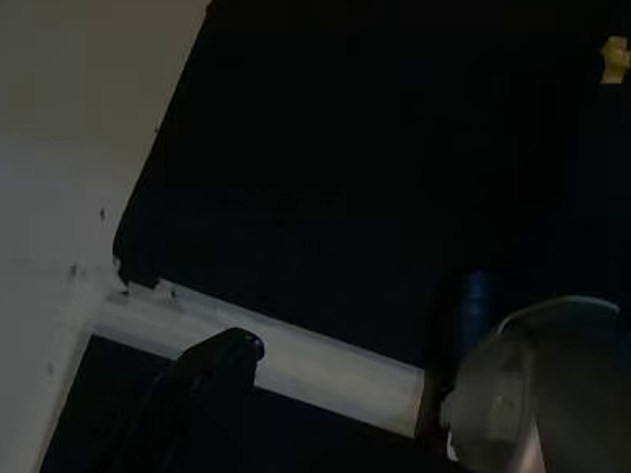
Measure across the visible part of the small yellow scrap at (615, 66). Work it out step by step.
Real size ≈ 4.7 cm
Opposite edges: (615, 36), (615, 83)
Size in pixels = 83 − 36 = 47 px
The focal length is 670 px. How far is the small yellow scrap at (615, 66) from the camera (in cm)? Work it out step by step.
Depth = focal length × real size / size in pixels = 670 × 4.7 / 47 = 67.0 cm
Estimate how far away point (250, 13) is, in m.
0.63
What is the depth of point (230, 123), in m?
0.64
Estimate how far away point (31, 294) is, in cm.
62.5
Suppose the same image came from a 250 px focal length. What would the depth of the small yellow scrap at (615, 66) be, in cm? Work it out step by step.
Depth = focal length × real size / size in pixels = 250 × 4.7 / 47 = 25.0 cm
